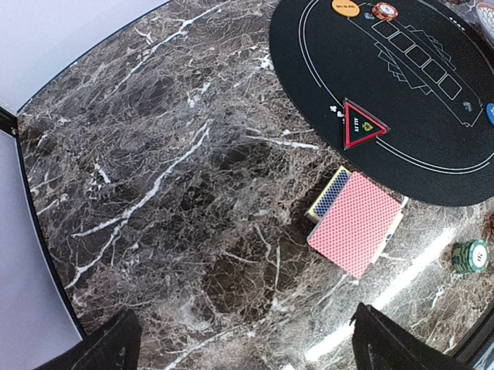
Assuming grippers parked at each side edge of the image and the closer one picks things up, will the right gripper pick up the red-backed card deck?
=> yes
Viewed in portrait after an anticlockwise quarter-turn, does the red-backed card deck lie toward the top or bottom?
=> top
